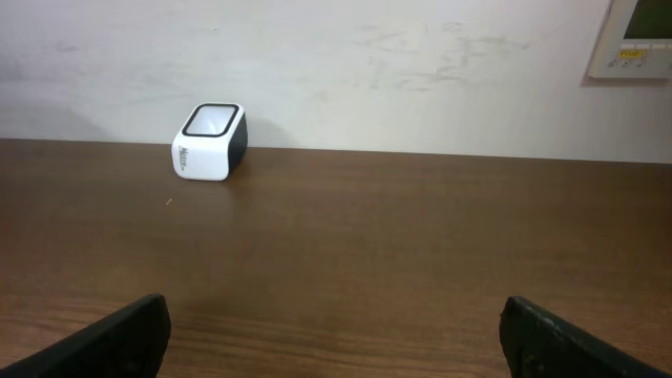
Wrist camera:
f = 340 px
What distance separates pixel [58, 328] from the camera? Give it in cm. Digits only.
29.0

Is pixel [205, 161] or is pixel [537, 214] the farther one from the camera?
pixel [205, 161]

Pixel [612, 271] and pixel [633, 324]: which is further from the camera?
pixel [612, 271]

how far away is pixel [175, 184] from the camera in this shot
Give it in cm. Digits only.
51.8

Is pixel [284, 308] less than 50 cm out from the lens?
Yes.

